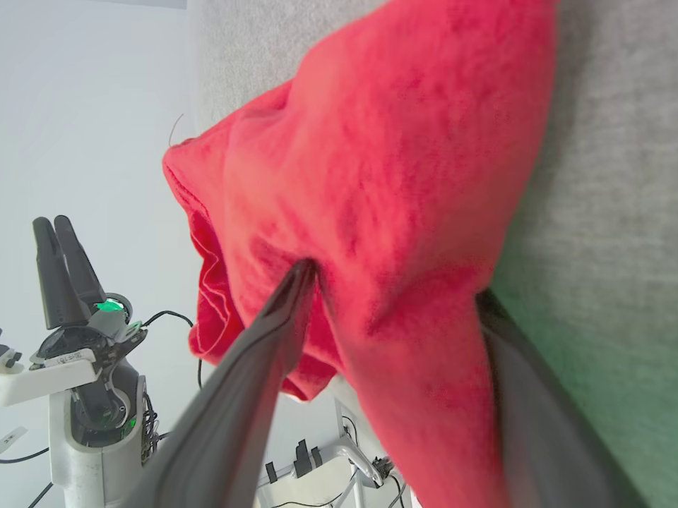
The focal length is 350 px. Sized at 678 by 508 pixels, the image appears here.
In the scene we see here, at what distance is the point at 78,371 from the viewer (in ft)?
0.869

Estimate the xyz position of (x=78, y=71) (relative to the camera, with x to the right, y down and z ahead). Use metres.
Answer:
(-0.533, -0.375, 0.746)

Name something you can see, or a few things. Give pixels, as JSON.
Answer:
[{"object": "garment", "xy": [387, 142]}]

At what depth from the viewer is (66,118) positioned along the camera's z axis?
0.749 meters

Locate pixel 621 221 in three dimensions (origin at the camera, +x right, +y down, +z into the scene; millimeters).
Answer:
(54, -6, 60)

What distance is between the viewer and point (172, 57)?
0.822 metres

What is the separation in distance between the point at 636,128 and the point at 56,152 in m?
0.950

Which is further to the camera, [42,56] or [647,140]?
[42,56]

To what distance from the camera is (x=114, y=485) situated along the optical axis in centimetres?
30.6

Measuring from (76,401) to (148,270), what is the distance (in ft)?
1.945

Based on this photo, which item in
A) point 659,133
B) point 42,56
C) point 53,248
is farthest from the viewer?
point 42,56

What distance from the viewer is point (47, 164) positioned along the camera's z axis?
73.9 cm

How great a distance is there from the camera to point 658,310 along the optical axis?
59mm

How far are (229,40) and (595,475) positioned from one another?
30.0cm

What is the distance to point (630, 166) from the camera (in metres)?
0.056

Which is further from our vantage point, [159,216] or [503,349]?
[159,216]

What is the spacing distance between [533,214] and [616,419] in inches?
1.97

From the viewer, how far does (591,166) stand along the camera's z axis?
62 millimetres
